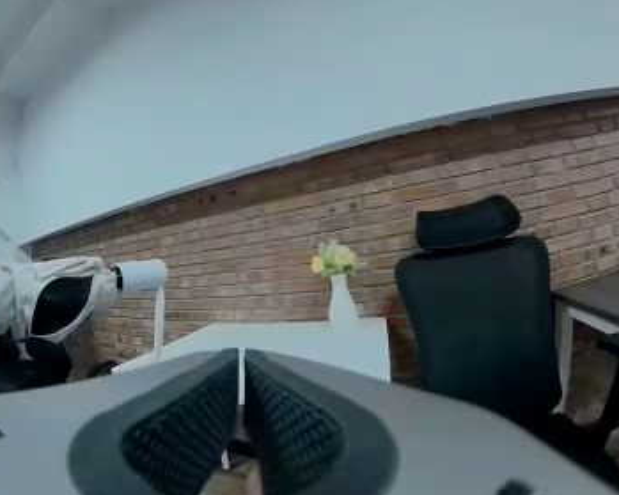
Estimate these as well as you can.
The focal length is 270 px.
In three-dimensional space, how far apart are the point at column 302, row 368 and the point at column 20, row 385? I need it in millimetres. Number only.
=> 2261
How much extra distance from the camera does the point at column 128, row 41 have compared with the point at column 302, row 368? I need it in millimetres. Number only.
=> 1135
Who is nearer to the camera, the point at column 20, row 385 or the point at column 488, row 213?
=> point at column 488, row 213
The point at column 488, row 213 from the point at column 270, row 261, distance? I need it in millimetres. Number only.
=> 854
Quick check: how far is the point at column 128, row 41 from the point at column 282, row 25? I need it in millimetres. Number only.
=> 1204
Determine whether the point at column 270, row 261 is positioned at a distance of less than 490 mm from the camera.
=> no
how far away is the point at column 288, row 20 from the camera in this shot
I need it in millimetres. Number only.
=> 976
